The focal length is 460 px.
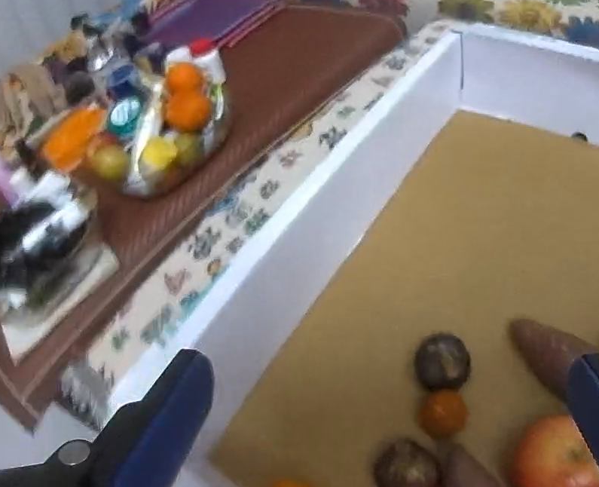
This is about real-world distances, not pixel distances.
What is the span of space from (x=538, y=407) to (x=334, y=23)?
870 millimetres

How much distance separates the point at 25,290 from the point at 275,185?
13.49 inches

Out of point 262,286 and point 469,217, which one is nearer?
point 262,286

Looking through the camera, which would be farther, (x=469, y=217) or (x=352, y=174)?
(x=469, y=217)

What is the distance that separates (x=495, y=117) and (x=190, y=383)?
47.6 cm

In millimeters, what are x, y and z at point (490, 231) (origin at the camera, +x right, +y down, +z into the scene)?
(165, -10, 378)

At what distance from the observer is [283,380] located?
33.9cm

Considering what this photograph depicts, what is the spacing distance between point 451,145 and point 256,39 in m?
0.633

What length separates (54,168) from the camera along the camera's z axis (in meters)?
0.733

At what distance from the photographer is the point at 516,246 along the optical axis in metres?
0.361

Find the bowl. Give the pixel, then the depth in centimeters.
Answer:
(166, 148), 60.2 centimeters

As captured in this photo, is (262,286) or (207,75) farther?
(207,75)

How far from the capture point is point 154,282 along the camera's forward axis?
447 millimetres

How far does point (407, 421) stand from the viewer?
296 mm

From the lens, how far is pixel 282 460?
30.0 centimetres

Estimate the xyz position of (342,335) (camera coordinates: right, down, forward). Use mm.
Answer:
(32, 71, 352)

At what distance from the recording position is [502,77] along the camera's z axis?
0.437 metres

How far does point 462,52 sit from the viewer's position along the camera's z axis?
17.55 inches
